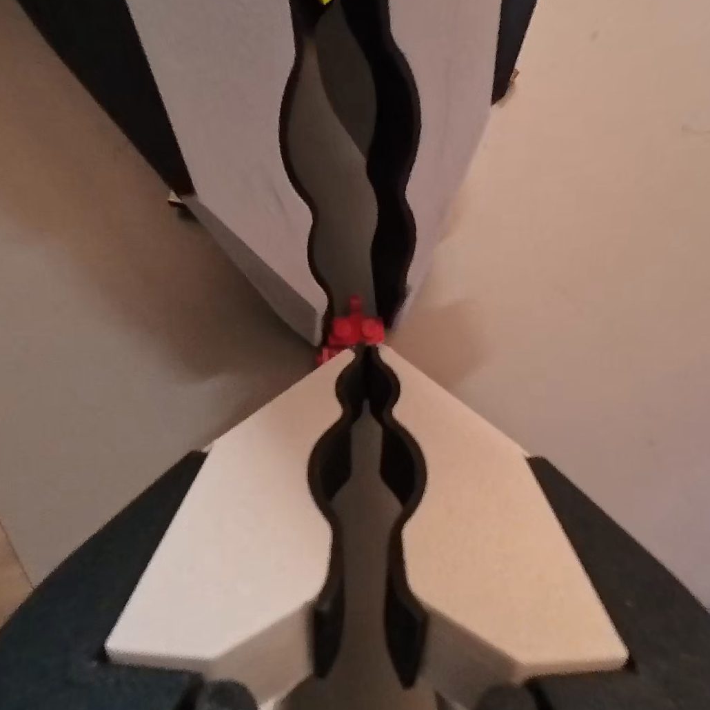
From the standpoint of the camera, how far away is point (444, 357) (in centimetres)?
17.1

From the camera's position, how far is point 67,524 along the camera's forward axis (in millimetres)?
158

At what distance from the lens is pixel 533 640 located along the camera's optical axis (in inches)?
2.47

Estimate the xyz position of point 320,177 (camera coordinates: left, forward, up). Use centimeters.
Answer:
(1.0, 17.5, 5.3)

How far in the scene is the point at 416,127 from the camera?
0.118m

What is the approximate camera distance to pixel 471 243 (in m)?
0.175

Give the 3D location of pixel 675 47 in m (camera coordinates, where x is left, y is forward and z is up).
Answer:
(-0.105, 0.186, 0.098)

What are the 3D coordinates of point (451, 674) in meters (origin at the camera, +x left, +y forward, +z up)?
(-0.013, 0.067, -0.041)

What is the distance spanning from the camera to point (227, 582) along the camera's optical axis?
0.071 m

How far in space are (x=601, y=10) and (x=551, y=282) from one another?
0.090m

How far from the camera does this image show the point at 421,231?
0.136m

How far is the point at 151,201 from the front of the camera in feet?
0.561

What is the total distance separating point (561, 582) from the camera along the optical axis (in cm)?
7.0
